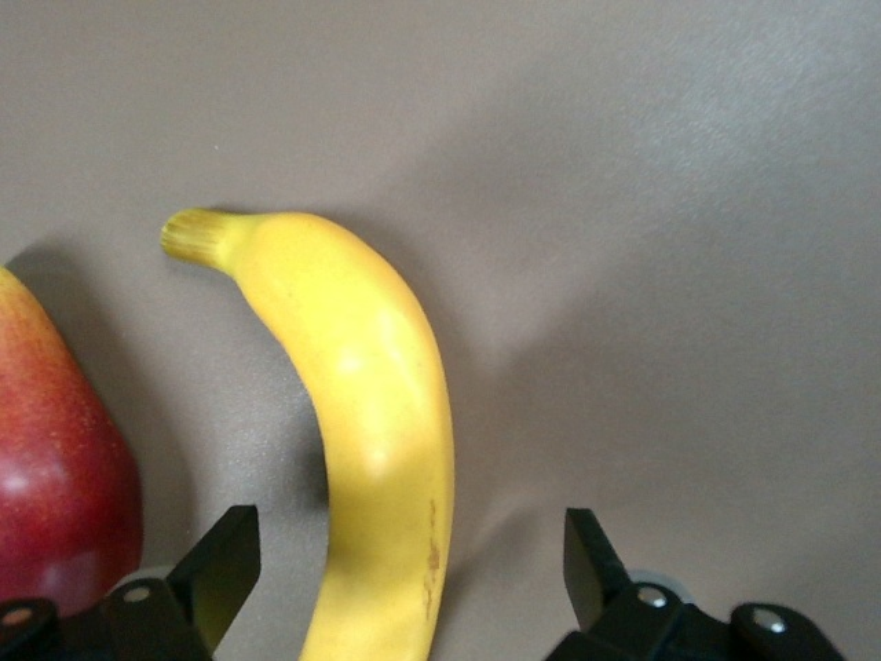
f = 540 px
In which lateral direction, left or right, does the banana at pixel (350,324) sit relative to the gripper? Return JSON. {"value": "left"}
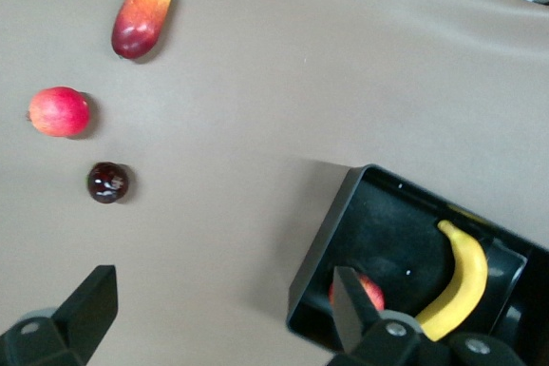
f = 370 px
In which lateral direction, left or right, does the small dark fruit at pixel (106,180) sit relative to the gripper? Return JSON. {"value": "left"}
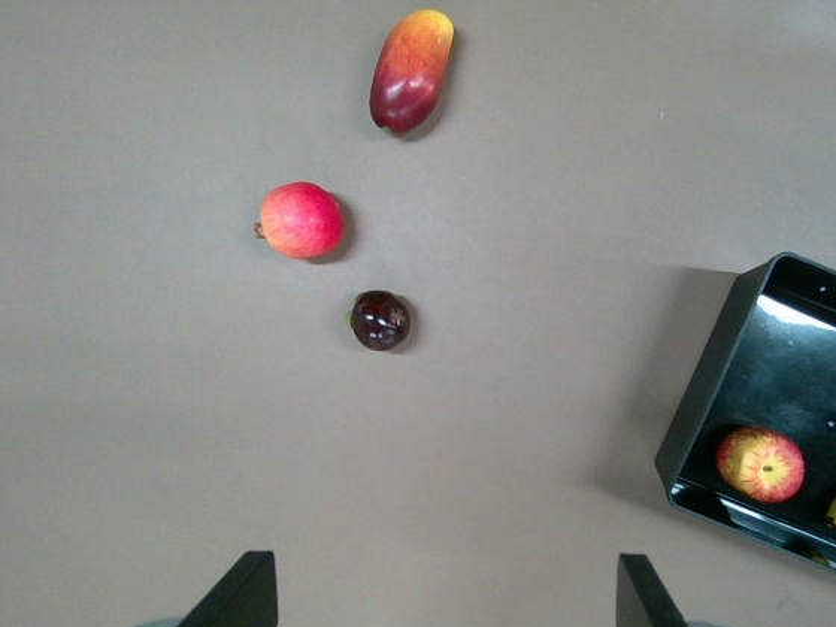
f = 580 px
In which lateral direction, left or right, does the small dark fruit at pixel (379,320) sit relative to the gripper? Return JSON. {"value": "left"}
